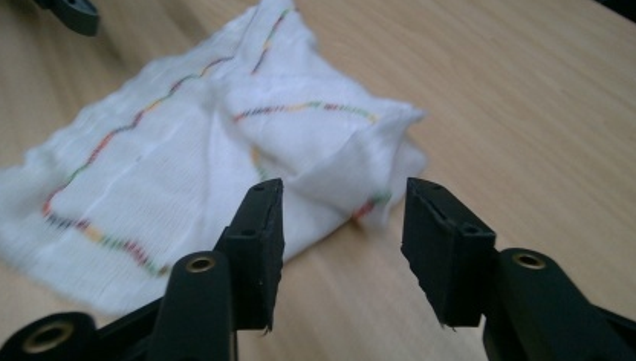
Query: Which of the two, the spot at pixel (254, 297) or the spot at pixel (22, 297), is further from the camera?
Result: the spot at pixel (22, 297)
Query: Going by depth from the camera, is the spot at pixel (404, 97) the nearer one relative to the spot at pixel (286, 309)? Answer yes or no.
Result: no
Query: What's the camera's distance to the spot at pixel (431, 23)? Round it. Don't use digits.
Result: thirty centimetres
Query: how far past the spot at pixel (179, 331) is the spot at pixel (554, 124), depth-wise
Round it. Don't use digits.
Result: twenty centimetres
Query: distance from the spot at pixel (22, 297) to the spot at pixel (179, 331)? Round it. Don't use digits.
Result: fourteen centimetres
